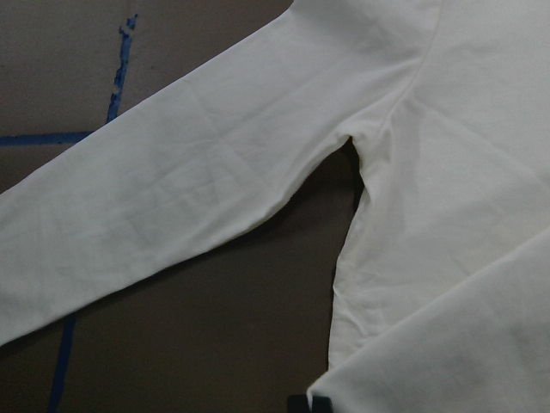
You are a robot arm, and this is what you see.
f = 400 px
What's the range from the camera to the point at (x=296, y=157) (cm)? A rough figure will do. Roughly 27 cm.
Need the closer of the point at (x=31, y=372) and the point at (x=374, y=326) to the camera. The point at (x=374, y=326) is the nearer one.
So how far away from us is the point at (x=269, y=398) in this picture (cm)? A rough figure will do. 24 cm, roughly.
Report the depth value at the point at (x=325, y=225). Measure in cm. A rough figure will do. The point at (x=325, y=225) sits about 26 cm away.
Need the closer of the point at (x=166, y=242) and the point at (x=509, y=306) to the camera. That's the point at (x=509, y=306).
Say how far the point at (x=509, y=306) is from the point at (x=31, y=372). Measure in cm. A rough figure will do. My estimate is 32 cm.
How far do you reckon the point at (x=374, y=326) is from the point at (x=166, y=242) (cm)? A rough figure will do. I'd say 15 cm.
